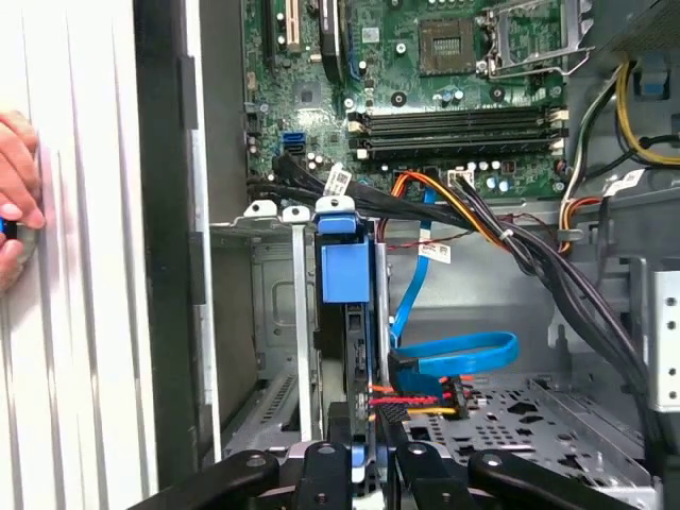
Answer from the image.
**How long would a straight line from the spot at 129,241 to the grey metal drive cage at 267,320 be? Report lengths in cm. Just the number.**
13.9

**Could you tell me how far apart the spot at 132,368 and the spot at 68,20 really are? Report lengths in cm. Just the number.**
30.7

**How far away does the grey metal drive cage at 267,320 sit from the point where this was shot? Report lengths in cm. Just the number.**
34.9

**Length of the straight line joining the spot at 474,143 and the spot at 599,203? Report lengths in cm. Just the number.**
9.0

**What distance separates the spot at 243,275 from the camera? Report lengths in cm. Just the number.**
32.3

